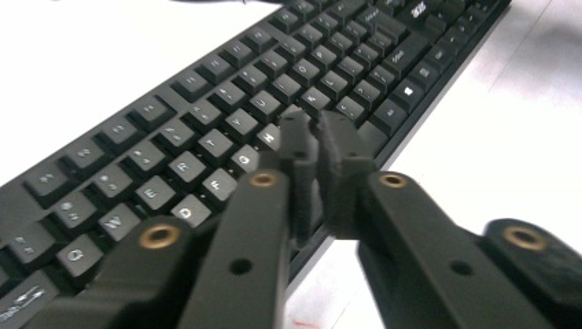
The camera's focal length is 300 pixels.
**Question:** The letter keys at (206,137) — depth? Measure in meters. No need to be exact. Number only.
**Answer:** 0.15

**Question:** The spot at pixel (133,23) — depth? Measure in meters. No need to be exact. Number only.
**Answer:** 0.22

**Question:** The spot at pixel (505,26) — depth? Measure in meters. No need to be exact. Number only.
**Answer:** 0.27

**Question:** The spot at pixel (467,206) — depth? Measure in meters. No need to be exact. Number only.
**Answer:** 0.18

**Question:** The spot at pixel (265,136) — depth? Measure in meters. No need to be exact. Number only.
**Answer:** 0.16

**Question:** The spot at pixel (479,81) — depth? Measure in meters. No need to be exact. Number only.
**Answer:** 0.23

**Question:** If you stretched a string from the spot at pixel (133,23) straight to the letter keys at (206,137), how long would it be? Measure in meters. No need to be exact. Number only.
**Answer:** 0.14

